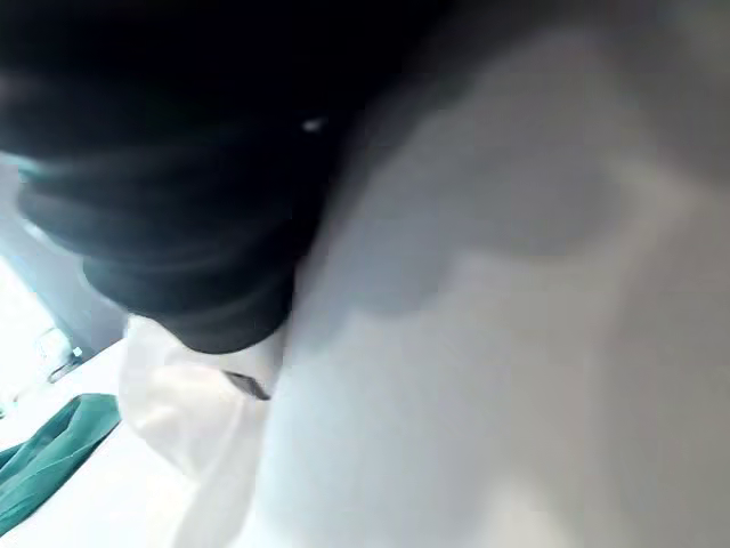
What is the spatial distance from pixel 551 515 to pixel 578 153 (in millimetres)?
80

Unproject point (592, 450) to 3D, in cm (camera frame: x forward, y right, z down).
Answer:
(7.7, 5.2, 3.4)

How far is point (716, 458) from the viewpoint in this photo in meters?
0.07

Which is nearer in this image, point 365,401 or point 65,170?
point 65,170

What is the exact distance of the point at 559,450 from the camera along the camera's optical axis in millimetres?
79

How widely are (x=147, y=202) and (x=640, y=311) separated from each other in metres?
0.11

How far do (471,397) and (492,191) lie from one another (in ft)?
0.16

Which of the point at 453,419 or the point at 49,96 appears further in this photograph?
the point at 453,419

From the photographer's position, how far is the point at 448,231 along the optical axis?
89 millimetres

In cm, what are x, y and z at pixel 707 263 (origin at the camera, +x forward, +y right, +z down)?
(7.3, 7.3, -0.6)

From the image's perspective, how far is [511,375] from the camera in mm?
84

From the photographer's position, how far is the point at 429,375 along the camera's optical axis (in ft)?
0.30

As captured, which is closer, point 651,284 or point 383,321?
point 651,284

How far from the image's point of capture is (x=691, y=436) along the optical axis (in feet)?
0.24

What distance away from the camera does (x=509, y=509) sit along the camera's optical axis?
0.08m

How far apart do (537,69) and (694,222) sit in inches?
1.85

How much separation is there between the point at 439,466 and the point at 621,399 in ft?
0.14

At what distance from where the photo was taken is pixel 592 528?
7.5 centimetres

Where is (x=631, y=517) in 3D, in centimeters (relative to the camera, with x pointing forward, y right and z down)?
(7.3, 5.8, 4.6)

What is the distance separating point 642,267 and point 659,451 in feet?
0.12

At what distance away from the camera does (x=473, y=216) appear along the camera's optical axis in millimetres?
88
